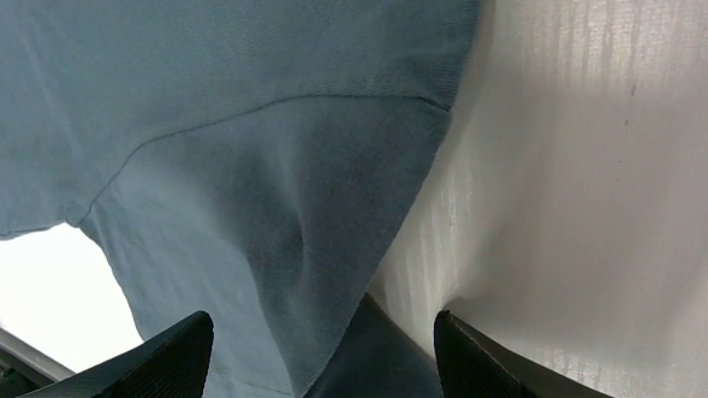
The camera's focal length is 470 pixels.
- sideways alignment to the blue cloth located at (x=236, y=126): 3.0 cm to the left
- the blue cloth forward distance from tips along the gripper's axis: 5.9 cm
